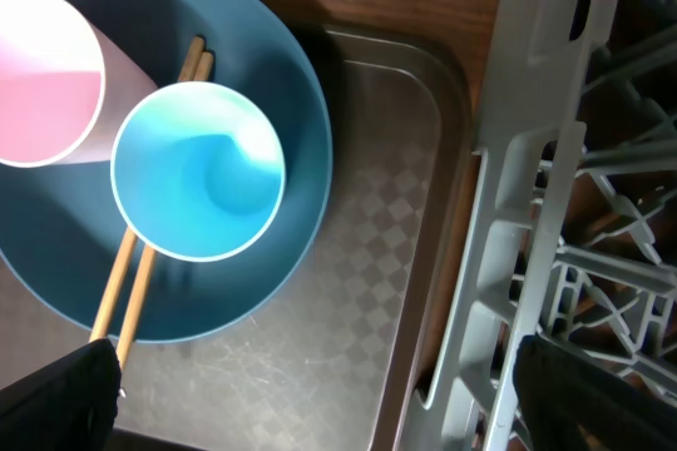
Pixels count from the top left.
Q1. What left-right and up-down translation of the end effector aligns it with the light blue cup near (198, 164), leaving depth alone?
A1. left by 0.067 meters, then up by 0.001 meters

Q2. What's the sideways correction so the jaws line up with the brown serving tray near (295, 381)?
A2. left by 0.009 meters

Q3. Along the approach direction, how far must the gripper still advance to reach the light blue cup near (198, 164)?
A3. approx. 0.168 meters

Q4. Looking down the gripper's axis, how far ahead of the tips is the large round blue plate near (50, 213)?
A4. approx. 0.162 meters

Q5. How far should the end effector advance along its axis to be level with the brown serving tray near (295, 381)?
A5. approx. 0.129 meters

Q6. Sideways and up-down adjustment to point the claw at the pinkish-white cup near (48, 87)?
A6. left by 0.145 meters, then up by 0.047 meters

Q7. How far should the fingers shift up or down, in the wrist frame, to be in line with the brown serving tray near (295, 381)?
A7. down by 0.135 meters

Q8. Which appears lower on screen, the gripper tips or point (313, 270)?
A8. the gripper tips

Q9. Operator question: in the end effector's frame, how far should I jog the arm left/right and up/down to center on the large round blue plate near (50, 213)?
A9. left by 0.163 meters, then down by 0.029 meters

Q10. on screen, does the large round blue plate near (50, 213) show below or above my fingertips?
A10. above

